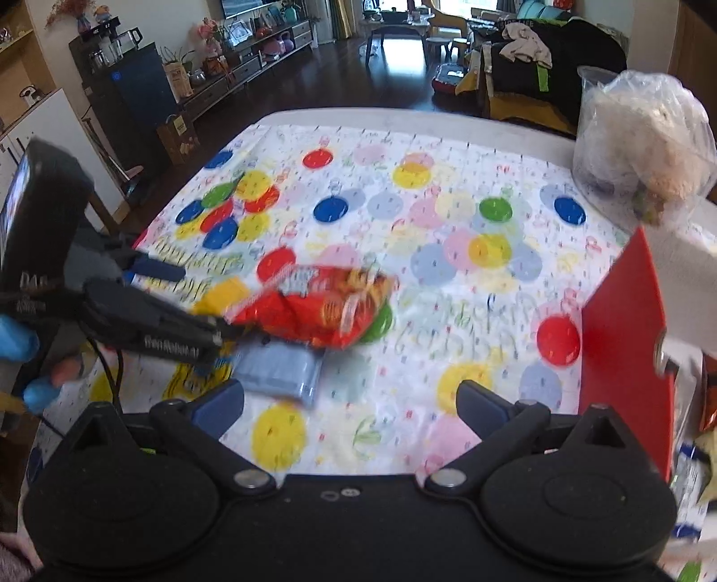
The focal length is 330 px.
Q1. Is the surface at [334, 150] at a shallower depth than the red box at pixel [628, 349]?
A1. Nope.

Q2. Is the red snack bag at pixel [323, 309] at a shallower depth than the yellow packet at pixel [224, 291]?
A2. Yep.

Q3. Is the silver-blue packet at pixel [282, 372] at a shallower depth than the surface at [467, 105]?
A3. Yep.

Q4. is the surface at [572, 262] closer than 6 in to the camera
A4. Nope.

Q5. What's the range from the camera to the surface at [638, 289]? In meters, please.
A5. 0.157 m.

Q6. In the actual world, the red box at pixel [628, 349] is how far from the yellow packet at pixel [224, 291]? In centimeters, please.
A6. 30.7 cm.

